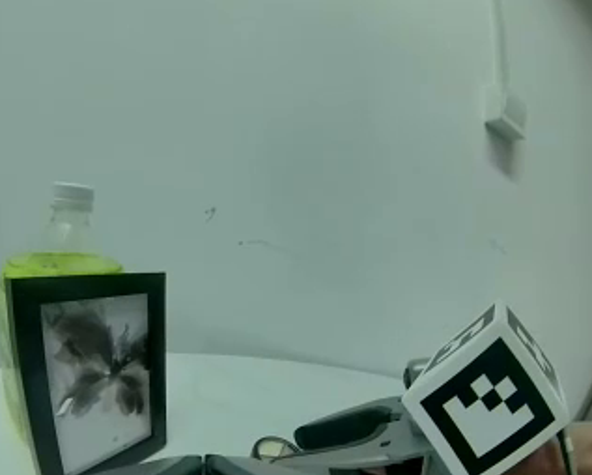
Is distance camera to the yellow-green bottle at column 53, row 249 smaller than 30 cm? Yep
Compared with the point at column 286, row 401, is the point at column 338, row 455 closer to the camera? Yep
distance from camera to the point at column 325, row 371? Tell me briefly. The distance from the camera to the point at column 325, row 371 is 47.5 cm.
